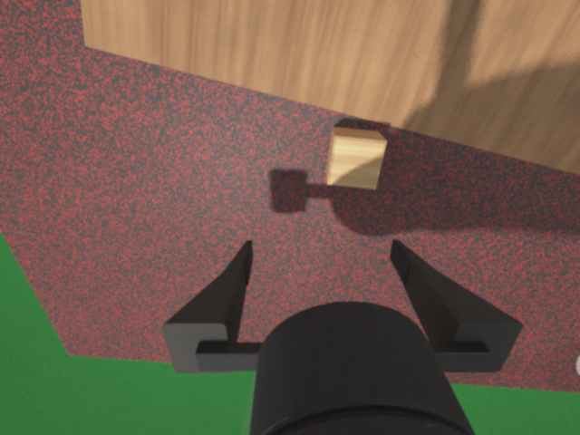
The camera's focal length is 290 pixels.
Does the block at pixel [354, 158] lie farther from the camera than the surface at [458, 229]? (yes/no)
no
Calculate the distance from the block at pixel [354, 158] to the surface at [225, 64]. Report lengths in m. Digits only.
0.099
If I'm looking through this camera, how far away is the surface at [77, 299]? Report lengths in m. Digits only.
0.289
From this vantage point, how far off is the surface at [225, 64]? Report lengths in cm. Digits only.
17.9
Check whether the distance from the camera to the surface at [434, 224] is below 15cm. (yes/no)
no
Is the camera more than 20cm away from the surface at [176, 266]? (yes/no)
yes
